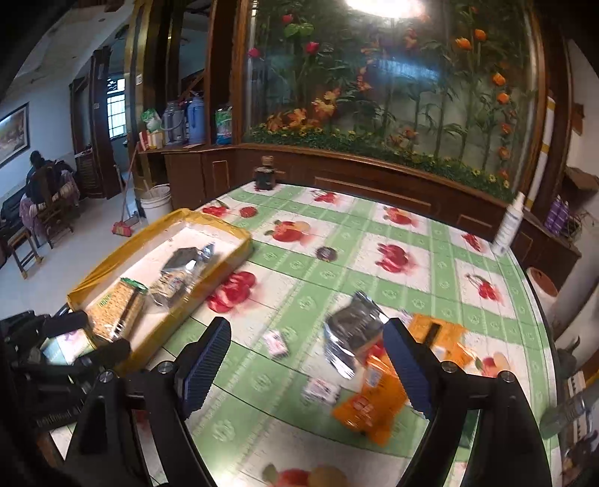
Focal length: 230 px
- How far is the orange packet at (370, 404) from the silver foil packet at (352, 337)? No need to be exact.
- Around 3 in.
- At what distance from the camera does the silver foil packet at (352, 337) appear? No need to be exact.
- Somewhere near 9 in.
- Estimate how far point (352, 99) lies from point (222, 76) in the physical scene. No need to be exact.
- Close to 37 in.
